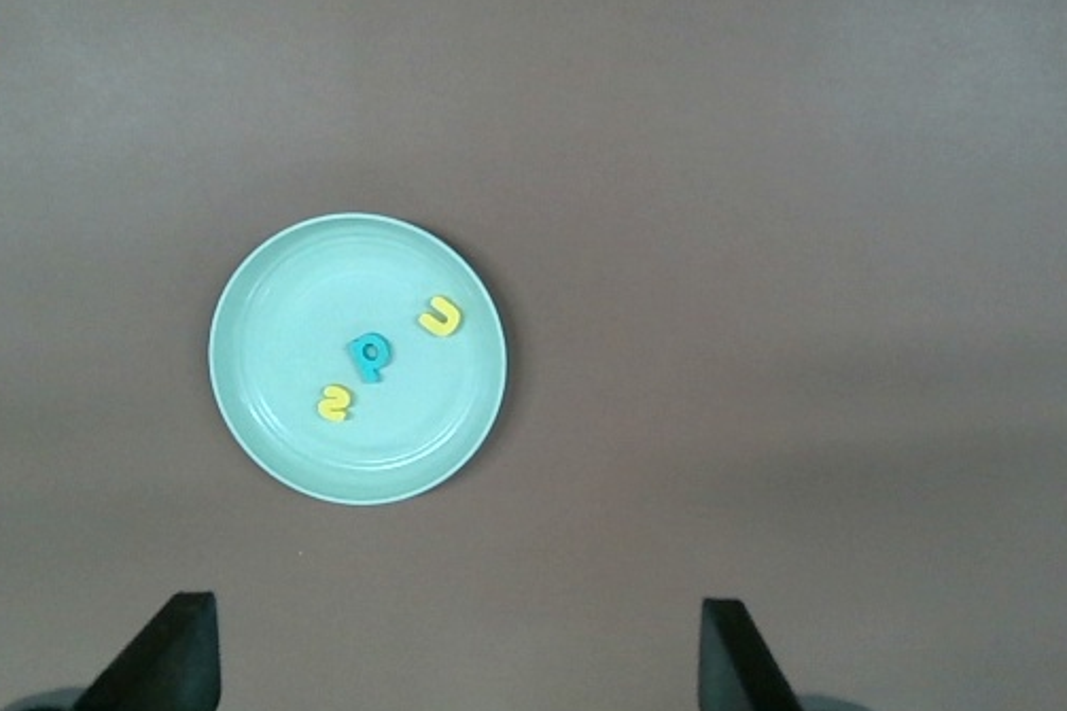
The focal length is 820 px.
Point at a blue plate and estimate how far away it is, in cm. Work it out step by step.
Location: (334, 283)
Opposite edges: (211, 359), (505, 359)
Size in pixels = 505 - 211 = 294 px
Actual size ~ 19.8 cm
Distance from the camera = focal length * actual size / size in pixels = 820 * 19.8 / 294 = 55.2 cm
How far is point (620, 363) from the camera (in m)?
0.566
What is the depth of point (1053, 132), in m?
0.535
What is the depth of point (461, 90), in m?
0.539
